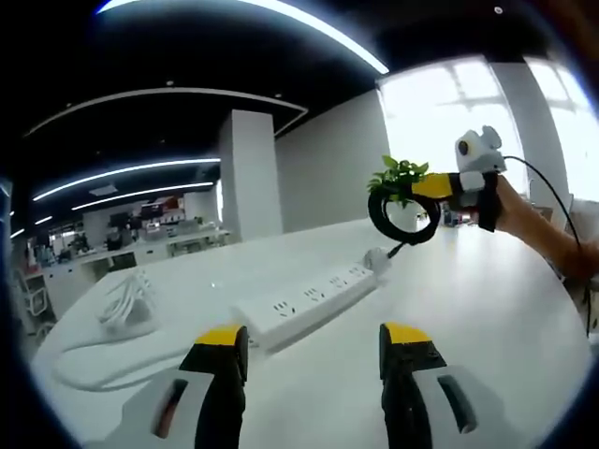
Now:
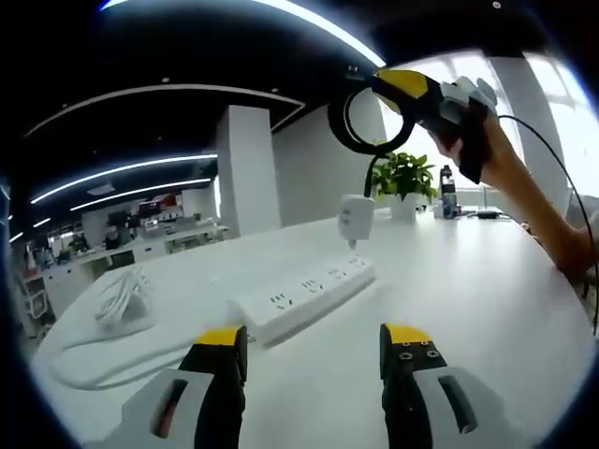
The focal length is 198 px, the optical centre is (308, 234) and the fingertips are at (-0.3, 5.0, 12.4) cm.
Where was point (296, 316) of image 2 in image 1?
[298, 323]
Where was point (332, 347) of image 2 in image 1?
[333, 353]
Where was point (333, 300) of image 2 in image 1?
[335, 308]
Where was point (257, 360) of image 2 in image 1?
[260, 365]
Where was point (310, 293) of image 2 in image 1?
[312, 301]
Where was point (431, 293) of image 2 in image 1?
[432, 298]
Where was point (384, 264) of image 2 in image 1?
[384, 272]
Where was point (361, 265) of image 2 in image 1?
[362, 274]
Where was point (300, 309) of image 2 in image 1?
[303, 316]
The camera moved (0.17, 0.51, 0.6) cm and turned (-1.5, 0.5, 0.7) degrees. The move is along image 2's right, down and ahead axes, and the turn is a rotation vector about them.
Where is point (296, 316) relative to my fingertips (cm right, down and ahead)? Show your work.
In image 1: (298, 323)
Lens distortion: small
Without the rotation = (298, 323) rotated by (1.5, -0.5, -0.7) degrees = (297, 317)
Parallax in x = 297 − 296 = 1 px, too small to triangulate
Depth by eye ≈ 19.2 cm
Right of the camera ≈ -1.3 cm
Down from the camera ≈ 8.4 cm
Offset = (right, down, depth) − fingertips = (-1.3, 8.4, 19.2) − (-0.3, 5.0, 12.4) = (-1.0, 3.4, 6.8) cm
Would the fingertips close on that exact spot? no
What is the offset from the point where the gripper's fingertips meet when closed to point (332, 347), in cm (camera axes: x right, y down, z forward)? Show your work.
In image 1: (333, 353)
Lens distortion: too large to triangulate
Depth by eye ≈ 15.8 cm
Right of the camera ≈ 2.2 cm
Down from the camera ≈ 10.2 cm
Offset = (right, down, depth) − fingertips = (2.2, 10.2, 15.8) − (-0.3, 5.0, 12.4) = (2.5, 5.2, 3.4) cm
Would the fingertips close on that exact spot? no
